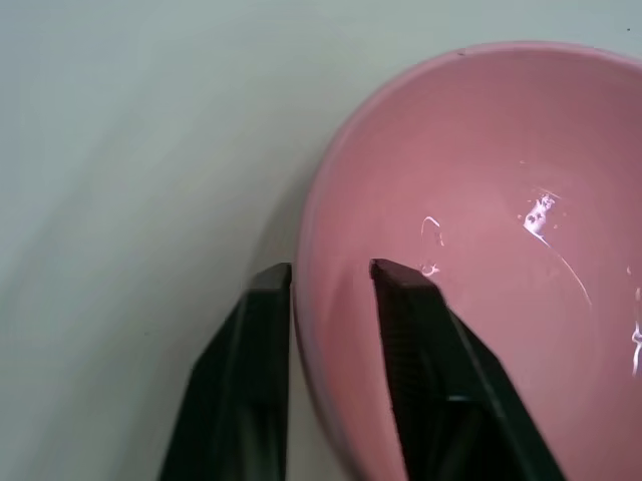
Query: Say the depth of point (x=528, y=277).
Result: 13.2 cm
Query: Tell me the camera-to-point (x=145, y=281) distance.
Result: 13.7 cm
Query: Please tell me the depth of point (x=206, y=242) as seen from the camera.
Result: 14.3 cm
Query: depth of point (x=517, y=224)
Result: 13.3 cm
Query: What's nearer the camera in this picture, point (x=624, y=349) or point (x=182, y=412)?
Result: point (x=182, y=412)
